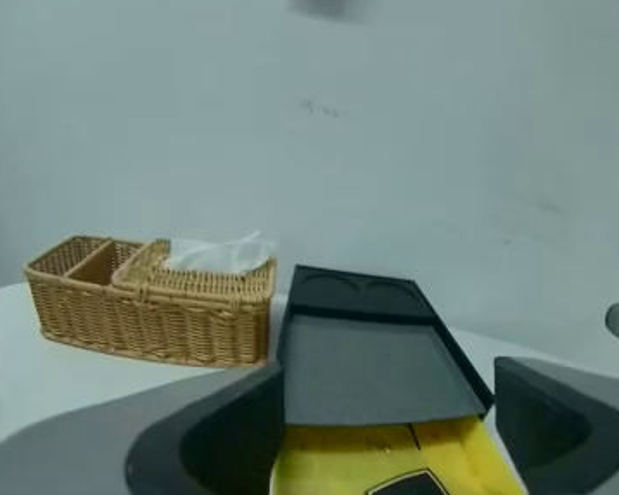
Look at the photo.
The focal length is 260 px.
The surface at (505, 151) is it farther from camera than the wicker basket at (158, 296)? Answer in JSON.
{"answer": true}
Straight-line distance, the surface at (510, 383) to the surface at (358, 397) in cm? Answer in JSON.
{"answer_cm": 19.3}
